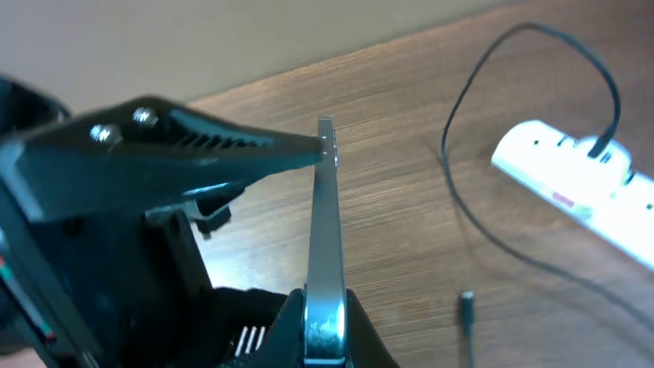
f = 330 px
**Along the gripper's pointing direction, would the white adapter at (594, 187) lie beyond a 8 centimetres advance? Format: JSON**
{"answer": true}

**Sideways adjustment for the white adapter at (594, 187)? (in centimetres) Format: JSON Count right as positive.**
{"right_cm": 23.6}

